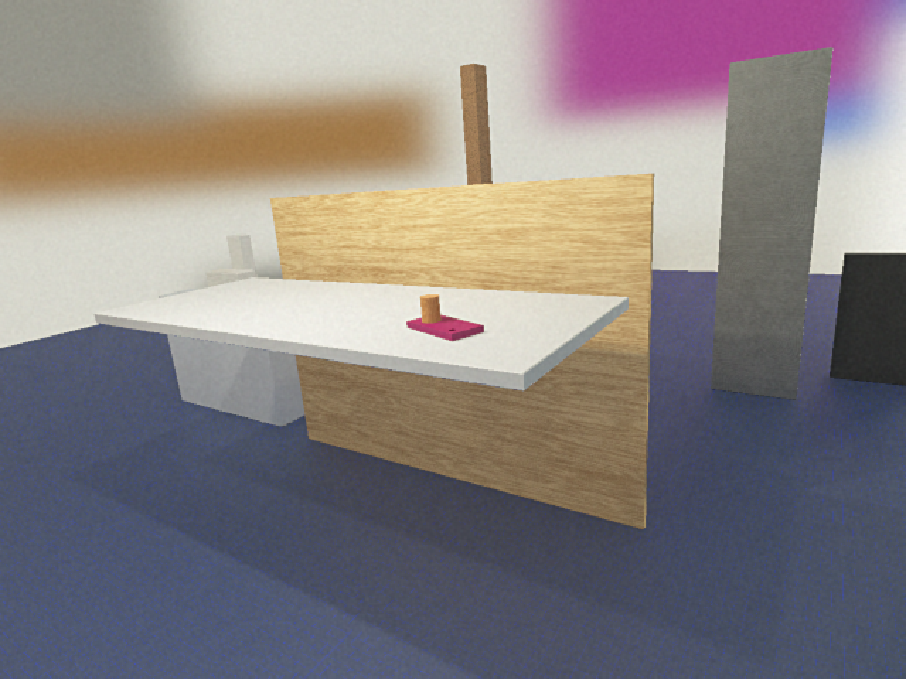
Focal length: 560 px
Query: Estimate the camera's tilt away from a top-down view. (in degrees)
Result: 74
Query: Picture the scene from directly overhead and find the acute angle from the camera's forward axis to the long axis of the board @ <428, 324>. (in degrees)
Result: 36
